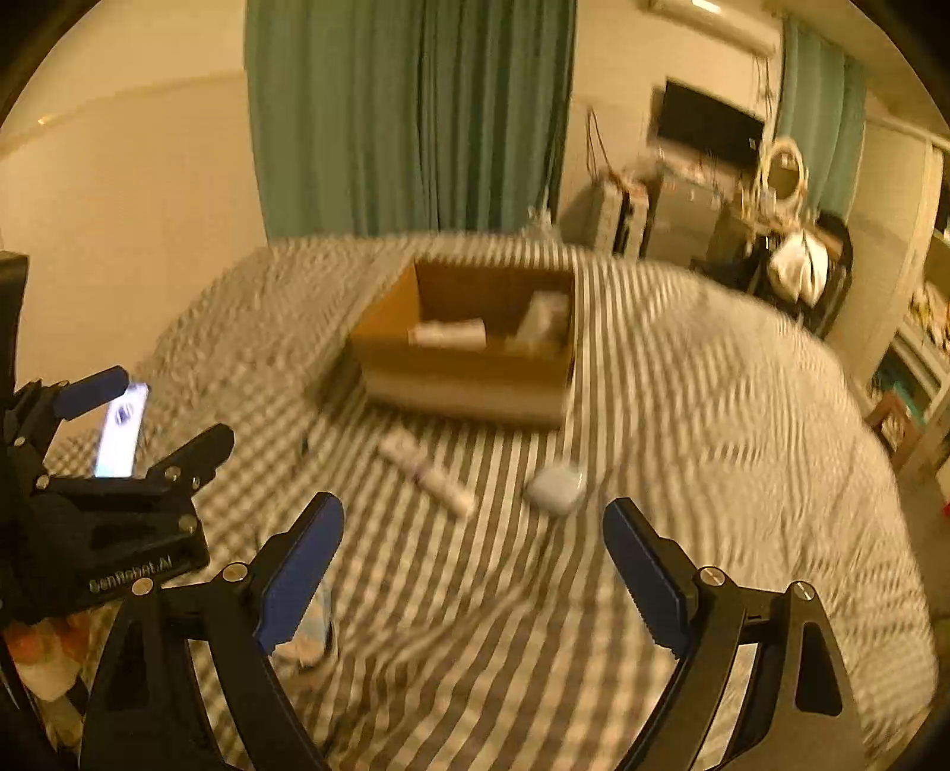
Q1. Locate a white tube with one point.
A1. [430, 475]

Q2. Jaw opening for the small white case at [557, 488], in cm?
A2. Close to 5.8 cm.

